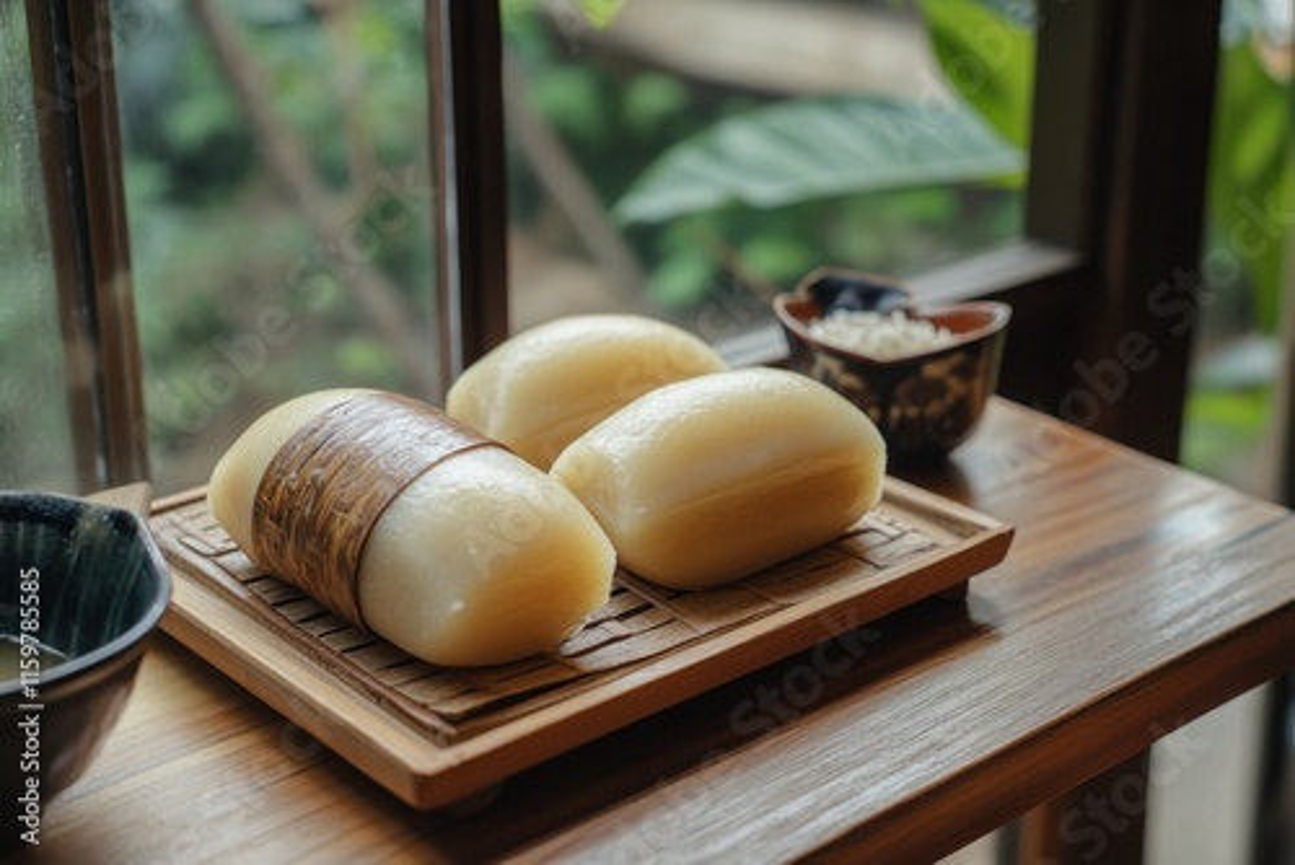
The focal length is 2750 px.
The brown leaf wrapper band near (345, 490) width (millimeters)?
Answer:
43 mm
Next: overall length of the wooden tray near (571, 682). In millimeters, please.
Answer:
302 mm
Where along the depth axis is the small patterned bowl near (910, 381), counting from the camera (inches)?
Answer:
45.8 in
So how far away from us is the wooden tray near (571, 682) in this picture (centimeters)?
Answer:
97.5 cm
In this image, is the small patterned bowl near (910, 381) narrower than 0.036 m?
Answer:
No
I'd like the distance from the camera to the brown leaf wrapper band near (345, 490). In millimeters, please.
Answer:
992 mm
